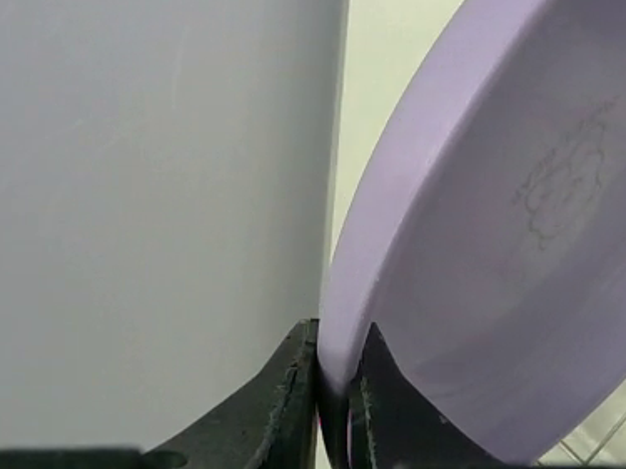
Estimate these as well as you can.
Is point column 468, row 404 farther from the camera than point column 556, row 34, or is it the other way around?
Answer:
point column 468, row 404
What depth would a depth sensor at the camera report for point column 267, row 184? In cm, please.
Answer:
52.2
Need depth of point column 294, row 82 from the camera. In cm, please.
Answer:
53.7
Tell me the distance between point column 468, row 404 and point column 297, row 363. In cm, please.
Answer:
9.1
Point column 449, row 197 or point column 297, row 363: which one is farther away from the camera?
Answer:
point column 449, row 197
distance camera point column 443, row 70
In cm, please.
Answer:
8.9
